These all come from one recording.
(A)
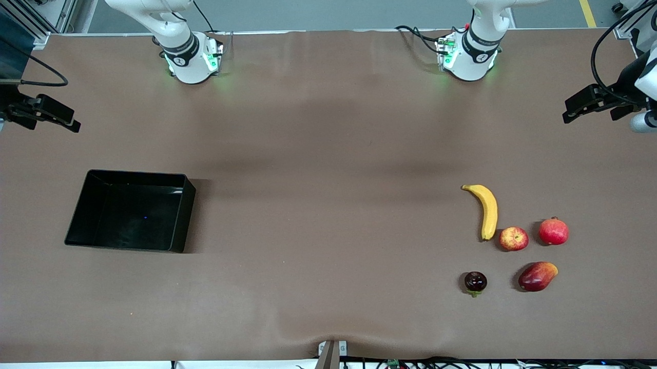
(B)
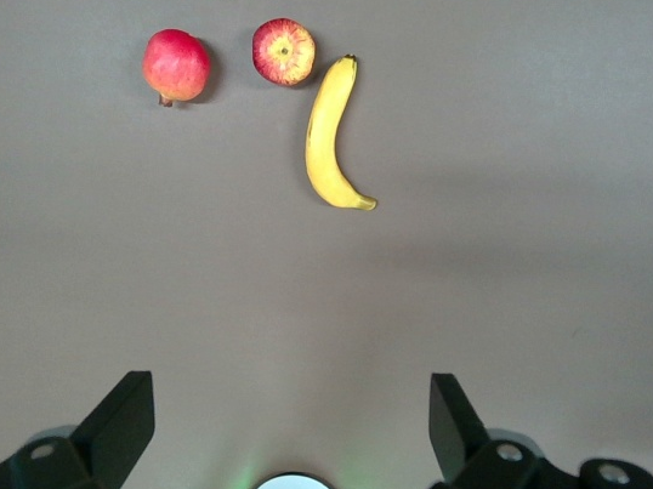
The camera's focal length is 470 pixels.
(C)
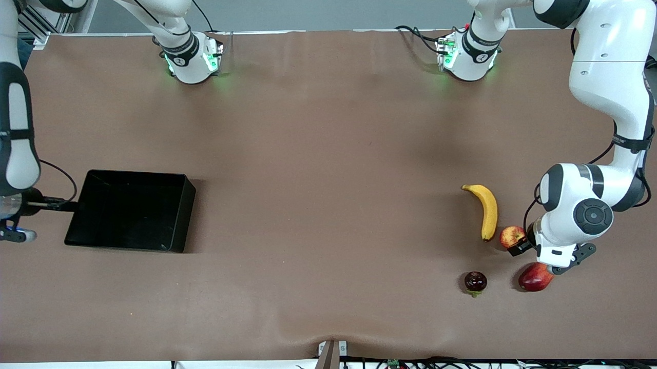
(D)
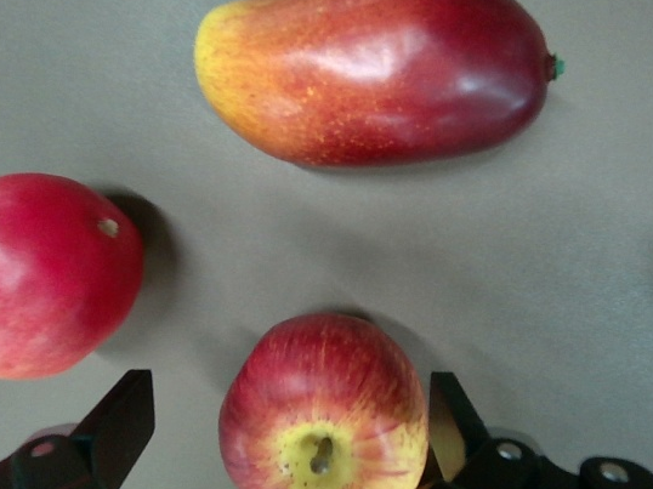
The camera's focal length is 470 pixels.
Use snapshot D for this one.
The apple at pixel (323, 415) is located 2.4 centimeters from the end effector's fingertips.
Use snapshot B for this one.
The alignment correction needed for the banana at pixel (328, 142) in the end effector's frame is 1.9 centimeters to the right and 12.0 centimeters up.
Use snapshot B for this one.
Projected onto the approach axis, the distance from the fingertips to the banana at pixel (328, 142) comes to 41.9 centimeters.
